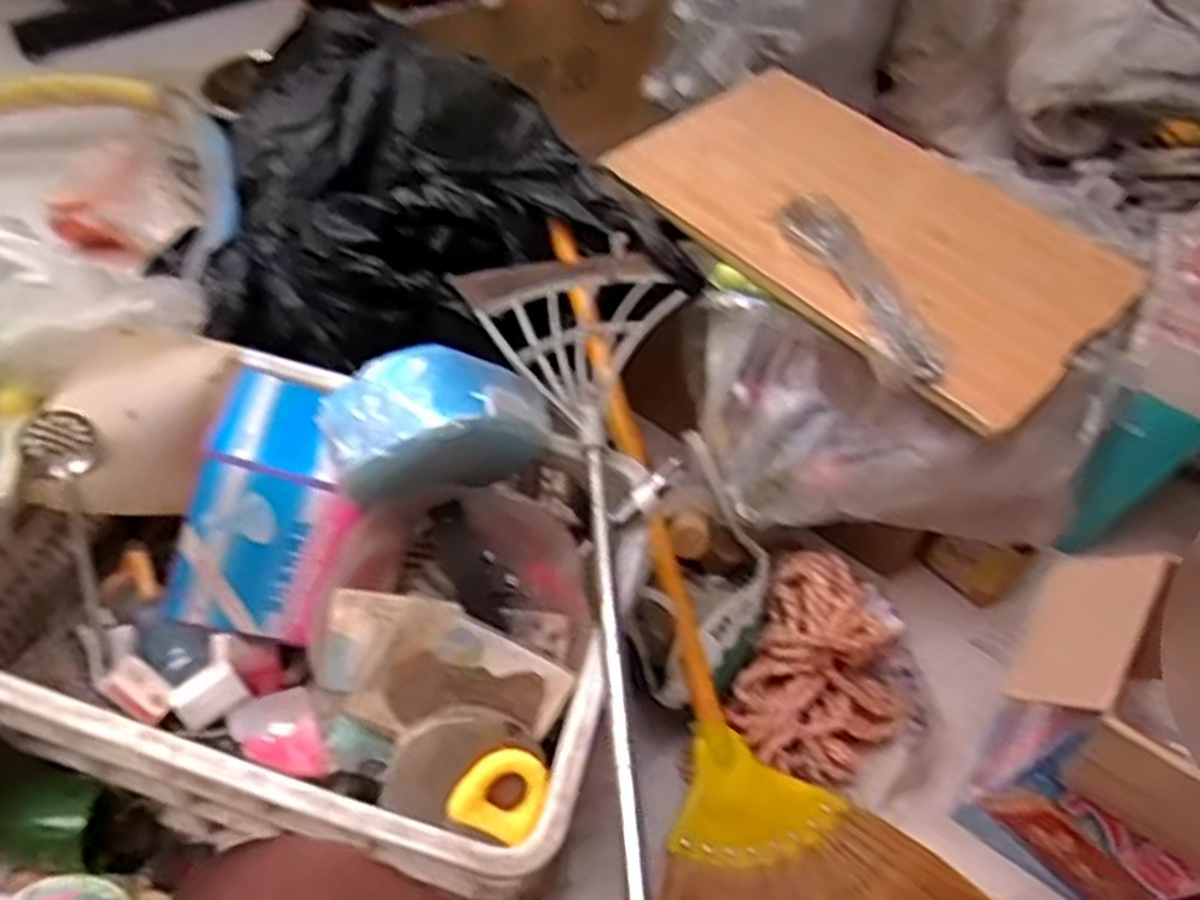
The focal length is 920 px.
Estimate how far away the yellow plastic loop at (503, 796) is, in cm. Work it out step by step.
Edges: (520, 747), (481, 835)
Actual span ≈ 7.2 cm
Span in pixels = √((520 − 481)² + (835 − 747)²) = 96 px
Depth = focal length × actual span ÷ span in pixels = 920 × 7.2 ÷ 96 = 69.0 cm
